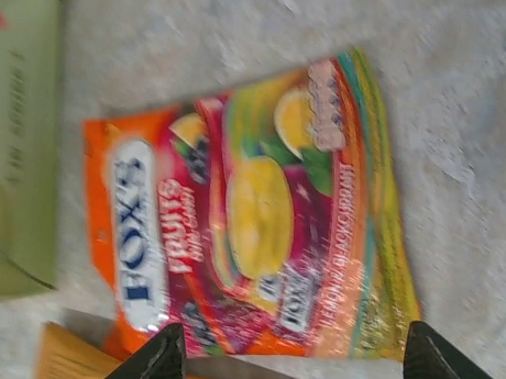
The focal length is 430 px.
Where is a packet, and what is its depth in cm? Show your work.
Pixel: (244, 210)
Edges: (223, 93), (267, 354)
Size in pixels = sqrt((267 - 223)^2 + (354 - 93)^2) = 265 px
Real size ≈ 12.3 cm
Depth = focal length * real size / size in pixels = 430 * 12.3 / 265 = 20.0 cm
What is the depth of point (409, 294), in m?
0.177
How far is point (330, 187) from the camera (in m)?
0.180
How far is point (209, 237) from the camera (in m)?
0.199
